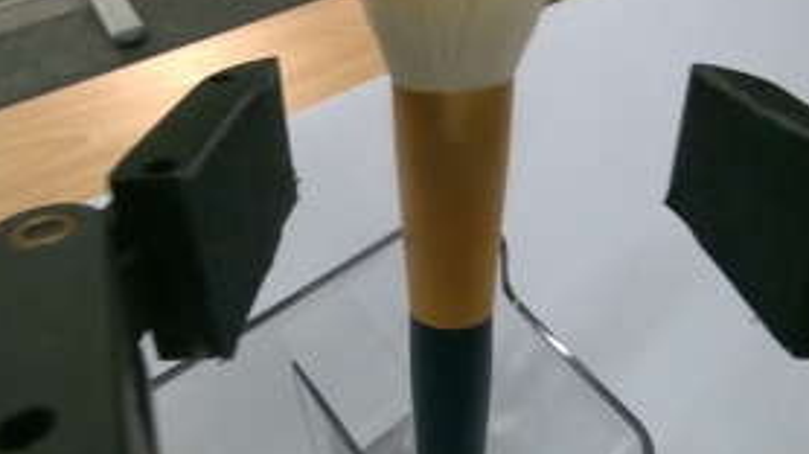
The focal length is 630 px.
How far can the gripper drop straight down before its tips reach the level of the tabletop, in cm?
I'd estimate 13.1 centimetres.
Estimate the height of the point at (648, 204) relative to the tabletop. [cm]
It's 0.0 centimetres up.
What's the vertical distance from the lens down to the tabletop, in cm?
The camera is at 20.8 centimetres.
